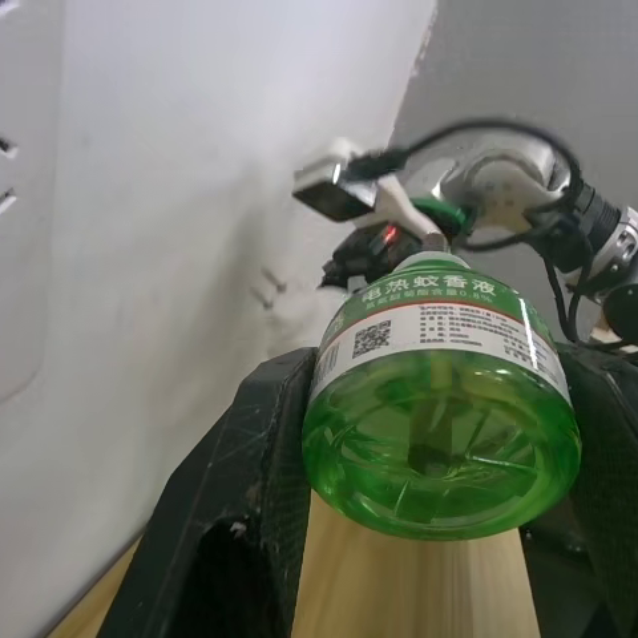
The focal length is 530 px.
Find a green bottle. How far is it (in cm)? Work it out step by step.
Pixel: (439, 428)
Opposite edges: (311, 396), (568, 396)
Size in pixels = 568 − 311 = 257 px
Real size ≈ 3.7 cm
Depth = focal length × real size ÷ size in pixels = 530 × 3.7 ÷ 257 = 7.6 cm
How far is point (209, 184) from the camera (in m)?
0.26
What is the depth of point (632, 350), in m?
0.39
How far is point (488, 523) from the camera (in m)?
0.09
